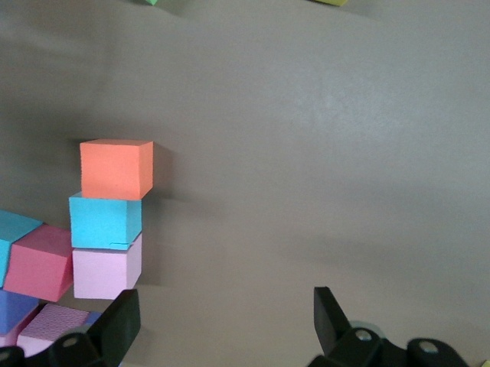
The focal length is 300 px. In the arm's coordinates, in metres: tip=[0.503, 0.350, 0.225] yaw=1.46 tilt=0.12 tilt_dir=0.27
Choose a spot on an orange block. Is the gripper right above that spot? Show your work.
Orange block: at (116, 166)
Going straight down, the gripper lands at: (228, 191)
Error right in the image ≈ -0.117 m
Error up in the image ≈ 0.046 m
Image right, in the arm's axes = (cos(yaw), sin(yaw)) = (cos(1.46), sin(1.46)) = (0.111, 0.994)
Image up, in the arm's axes = (-sin(yaw), cos(yaw)) = (-0.994, 0.111)
Move = error right × image right + error up × image up = -0.117 × (0.111, 0.994) + 0.046 × (-0.994, 0.111) = (-0.059, -0.111) m
New position = tip + move = (0.503, 0.350) + (-0.059, -0.111) = (0.444, 0.239) m
Distance to move = √((-0.059)² + (-0.111)²) = 0.126 m
Lined up (within 0.02 m)? 0.126 ≥ 0.02, so no
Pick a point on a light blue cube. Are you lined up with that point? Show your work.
Light blue cube: at (104, 223)
Going straight down, the gripper lands at: (228, 191)
Error right in the image ≈ -0.138 m
Error up in the image ≈ -0.017 m
Image right, in the arm's axes = (cos(yaw), sin(yaw)) = (cos(1.46), sin(1.46)) = (0.111, 0.994)
Image up, in the arm's axes = (-sin(yaw), cos(yaw)) = (-0.994, 0.111)
Move = error right × image right + error up × image up = -0.138 × (0.111, 0.994) + (-0.017) × (-0.994, 0.111) = (0.002, -0.139) m
New position = tip + move = (0.503, 0.350) + (0.002, -0.139) = (0.505, 0.211) m
Distance to move = √(0.002² + (-0.139)²) = 0.139 m
Lined up (within 0.02 m)? 0.139 ≥ 0.02, so no
